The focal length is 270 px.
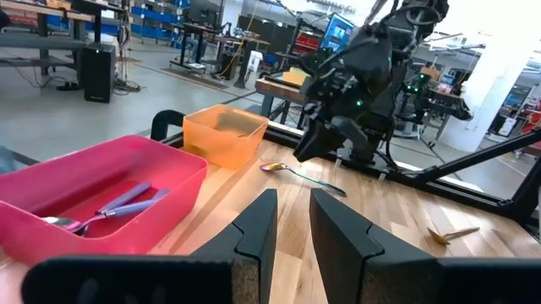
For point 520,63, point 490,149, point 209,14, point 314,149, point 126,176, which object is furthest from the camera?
point 209,14

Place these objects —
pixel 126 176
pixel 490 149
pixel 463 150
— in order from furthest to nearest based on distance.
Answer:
1. pixel 463 150
2. pixel 490 149
3. pixel 126 176

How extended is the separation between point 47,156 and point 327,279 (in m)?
2.508

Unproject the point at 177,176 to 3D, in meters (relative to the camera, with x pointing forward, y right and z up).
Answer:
(0.379, -0.132, -0.031)

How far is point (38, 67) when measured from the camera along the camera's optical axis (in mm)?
3651

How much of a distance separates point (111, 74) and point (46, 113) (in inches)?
35.99

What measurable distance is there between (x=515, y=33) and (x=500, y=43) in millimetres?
196

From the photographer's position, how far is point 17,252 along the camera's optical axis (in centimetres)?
23.4

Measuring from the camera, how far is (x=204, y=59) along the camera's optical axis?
596.0 cm

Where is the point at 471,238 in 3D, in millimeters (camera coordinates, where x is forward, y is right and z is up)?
(486, 357, -152)

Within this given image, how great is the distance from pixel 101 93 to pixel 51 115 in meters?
0.791

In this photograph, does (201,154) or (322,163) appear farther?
(322,163)

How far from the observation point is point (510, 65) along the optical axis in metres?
4.218

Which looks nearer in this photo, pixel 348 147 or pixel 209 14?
pixel 348 147

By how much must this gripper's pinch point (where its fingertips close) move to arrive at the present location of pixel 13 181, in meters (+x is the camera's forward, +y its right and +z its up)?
(0.139, -0.248, -0.006)

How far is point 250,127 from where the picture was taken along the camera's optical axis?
0.655 m

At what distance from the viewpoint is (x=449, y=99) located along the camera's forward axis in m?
1.645

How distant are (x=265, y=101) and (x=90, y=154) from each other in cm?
152.4

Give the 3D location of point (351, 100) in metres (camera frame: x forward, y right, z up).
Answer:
(0.435, 0.125, 0.085)

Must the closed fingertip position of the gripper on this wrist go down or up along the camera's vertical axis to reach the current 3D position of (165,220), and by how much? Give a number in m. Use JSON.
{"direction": "down", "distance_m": 0.053}

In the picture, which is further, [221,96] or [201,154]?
[221,96]

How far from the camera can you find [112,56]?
329.4 cm

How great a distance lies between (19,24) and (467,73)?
646.8 centimetres

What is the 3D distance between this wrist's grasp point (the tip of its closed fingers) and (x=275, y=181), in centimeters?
39.8

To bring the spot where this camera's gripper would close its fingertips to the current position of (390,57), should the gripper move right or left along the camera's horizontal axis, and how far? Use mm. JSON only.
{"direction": "right", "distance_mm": 154}

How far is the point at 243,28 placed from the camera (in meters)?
5.130

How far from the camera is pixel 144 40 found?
19.607 feet
